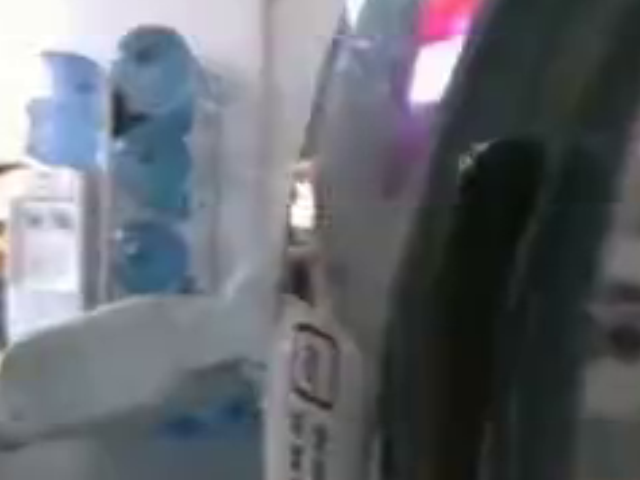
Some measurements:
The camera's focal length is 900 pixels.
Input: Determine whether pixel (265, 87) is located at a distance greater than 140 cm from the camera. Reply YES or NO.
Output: YES
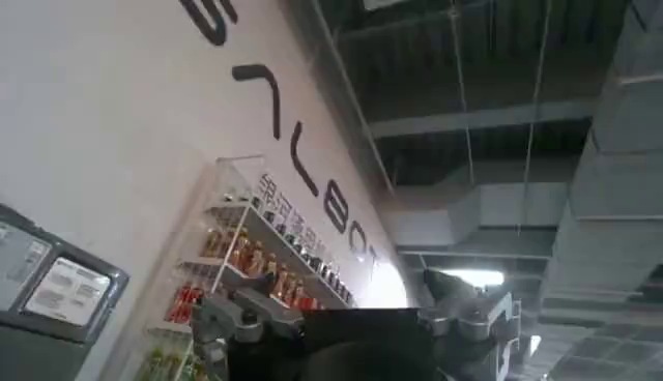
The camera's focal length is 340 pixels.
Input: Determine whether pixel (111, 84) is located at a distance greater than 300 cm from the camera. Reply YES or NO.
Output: NO
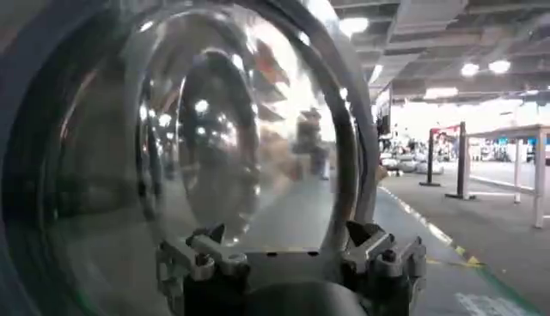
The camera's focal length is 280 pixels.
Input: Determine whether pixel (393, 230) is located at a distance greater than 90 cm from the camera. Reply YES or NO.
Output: YES
